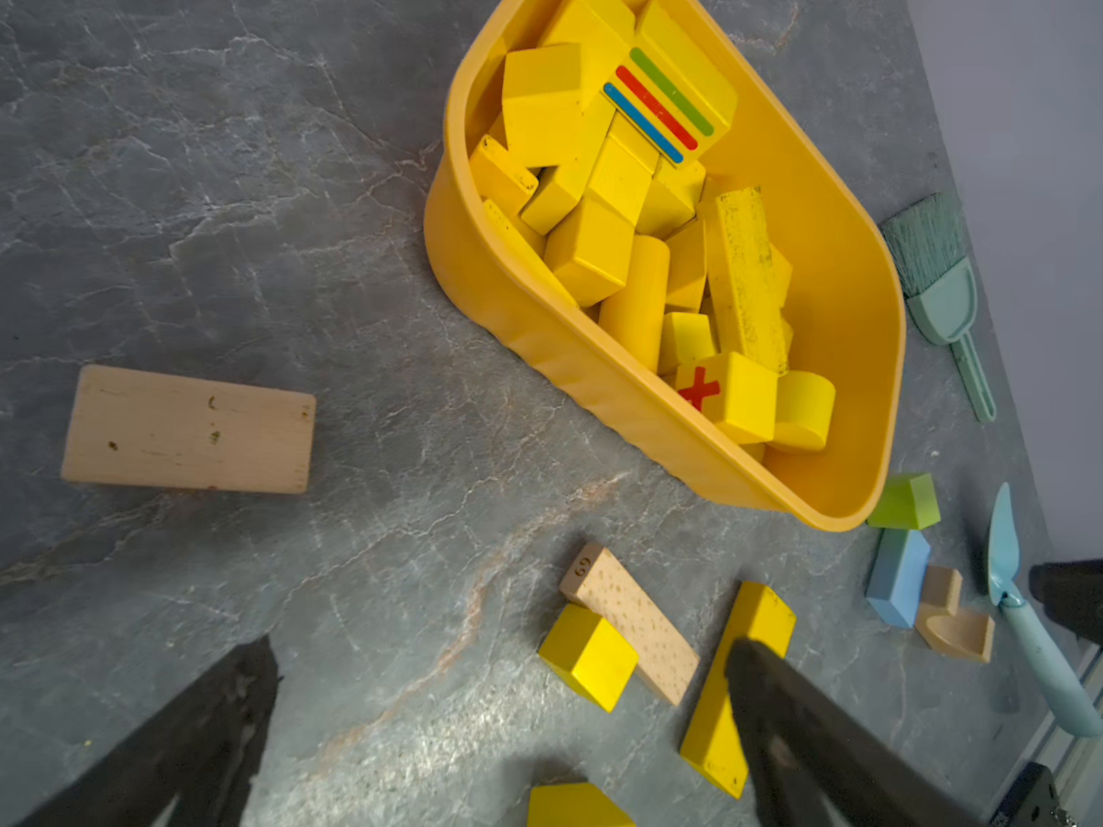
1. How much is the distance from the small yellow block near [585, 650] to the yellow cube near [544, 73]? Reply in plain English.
Measured point to point, the small yellow block near [585, 650] and the yellow cube near [544, 73] are 20.8 centimetres apart.
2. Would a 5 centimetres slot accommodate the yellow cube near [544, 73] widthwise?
yes
